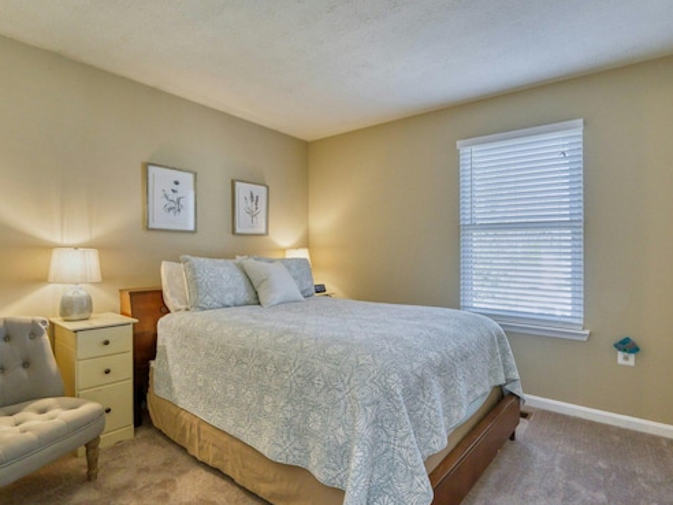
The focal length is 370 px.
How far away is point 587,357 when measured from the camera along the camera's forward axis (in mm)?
2721

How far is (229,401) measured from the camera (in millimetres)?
1966

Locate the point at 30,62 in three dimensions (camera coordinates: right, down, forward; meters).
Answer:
(-1.99, -1.24, 2.51)

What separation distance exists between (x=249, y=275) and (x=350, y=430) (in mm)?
1790

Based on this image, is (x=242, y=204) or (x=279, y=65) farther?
(x=242, y=204)

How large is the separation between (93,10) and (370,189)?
2.61 metres

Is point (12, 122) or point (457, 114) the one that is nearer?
point (12, 122)

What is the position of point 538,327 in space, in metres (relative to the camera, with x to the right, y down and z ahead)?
(1.62, 0.60, 2.91)

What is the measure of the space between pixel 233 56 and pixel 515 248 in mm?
2605

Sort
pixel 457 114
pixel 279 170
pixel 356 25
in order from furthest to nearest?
pixel 279 170 > pixel 457 114 > pixel 356 25

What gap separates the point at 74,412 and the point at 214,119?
262 cm

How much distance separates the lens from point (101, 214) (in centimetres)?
282

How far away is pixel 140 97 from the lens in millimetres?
3022

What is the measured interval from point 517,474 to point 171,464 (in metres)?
1.98

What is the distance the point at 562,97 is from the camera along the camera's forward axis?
2.83 m

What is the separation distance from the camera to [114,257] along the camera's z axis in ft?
9.42

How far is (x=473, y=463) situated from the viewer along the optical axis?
6.02 feet

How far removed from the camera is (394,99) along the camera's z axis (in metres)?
3.28

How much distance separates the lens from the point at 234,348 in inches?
78.5

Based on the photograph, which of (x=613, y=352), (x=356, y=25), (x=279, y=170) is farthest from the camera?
(x=279, y=170)

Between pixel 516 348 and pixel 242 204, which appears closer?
pixel 516 348

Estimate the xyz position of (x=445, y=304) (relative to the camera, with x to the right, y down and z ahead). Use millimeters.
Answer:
(1025, 489, 3440)

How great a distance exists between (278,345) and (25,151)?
2144 millimetres
